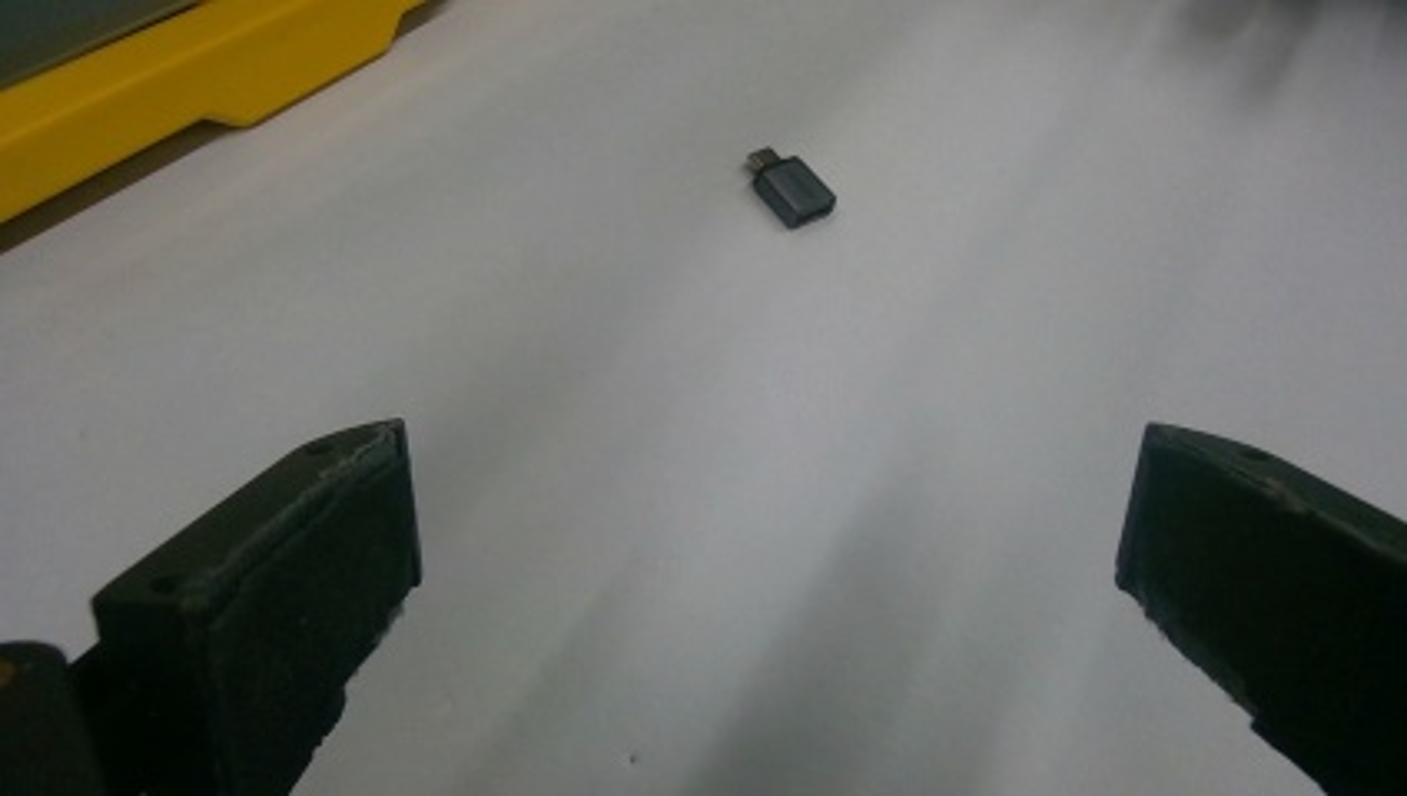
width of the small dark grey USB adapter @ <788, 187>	1.5 centimetres
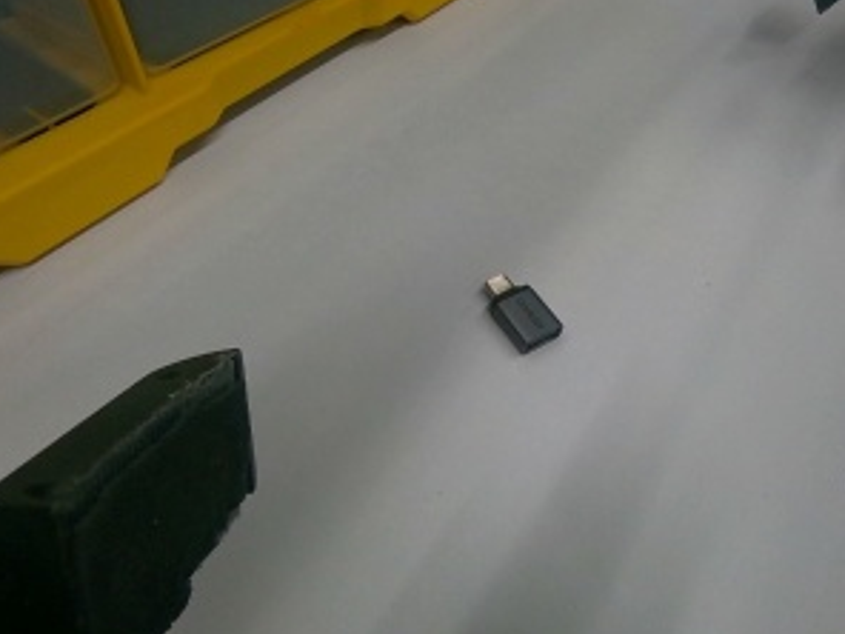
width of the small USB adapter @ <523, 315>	1.6 centimetres
